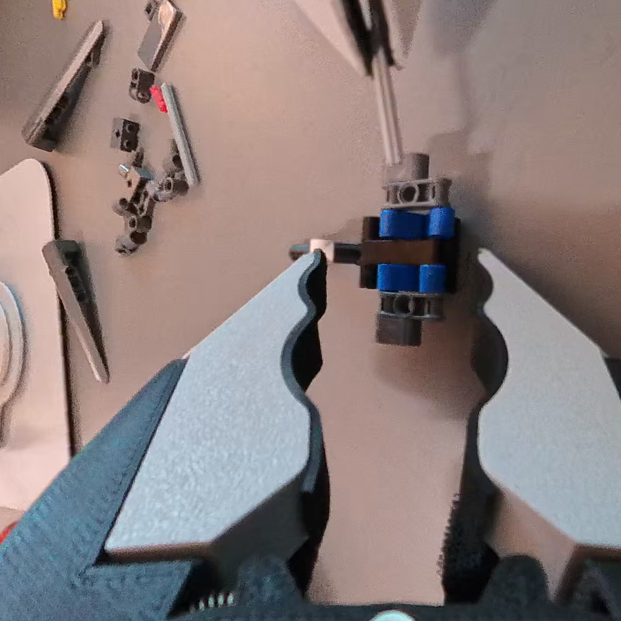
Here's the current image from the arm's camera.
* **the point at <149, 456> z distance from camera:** 7.9cm
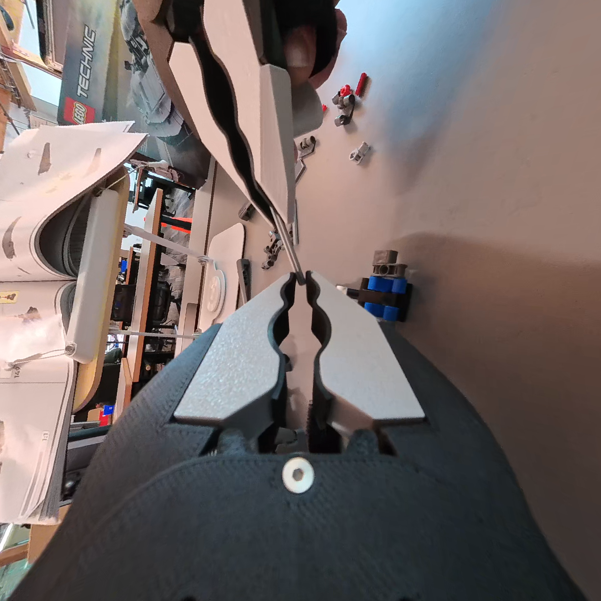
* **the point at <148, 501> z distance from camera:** 4.6cm
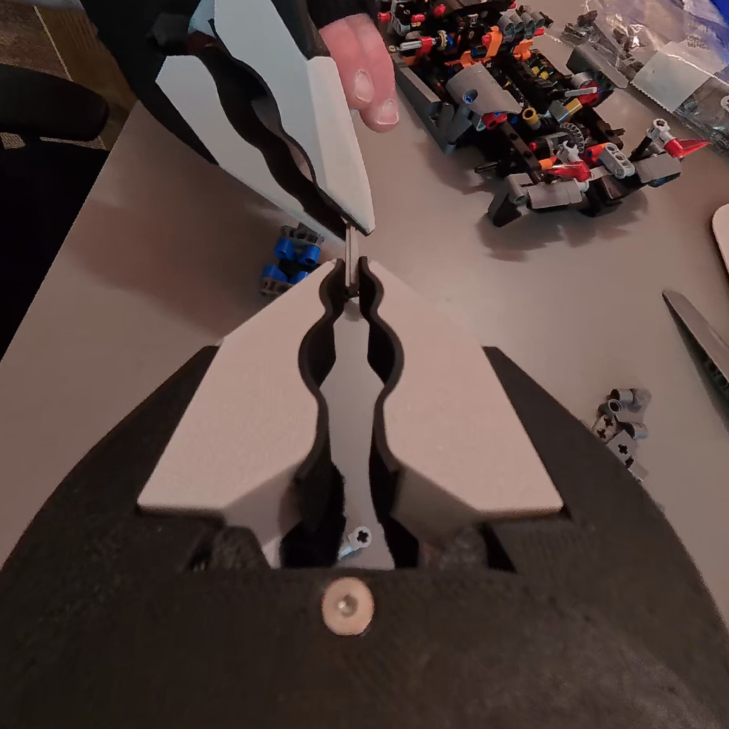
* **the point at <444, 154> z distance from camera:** 28.0cm
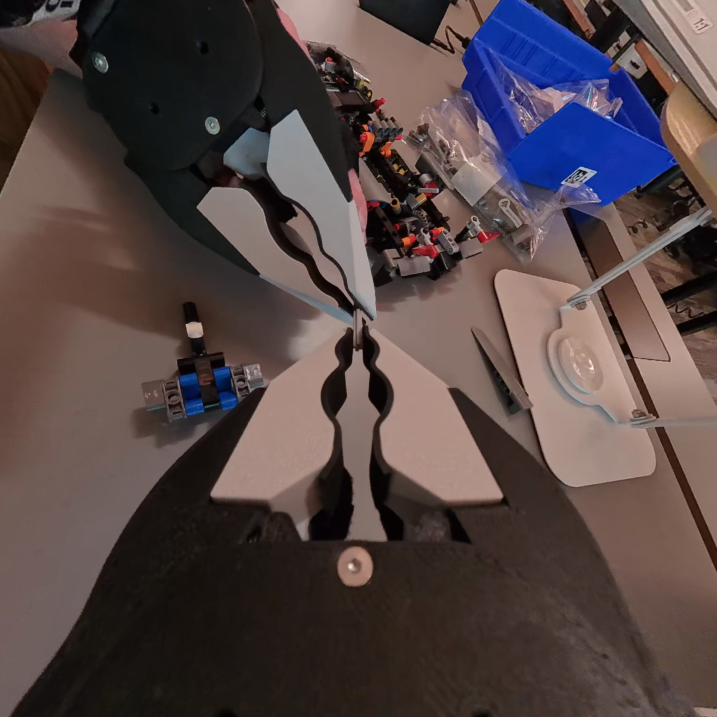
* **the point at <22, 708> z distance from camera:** 3.9cm
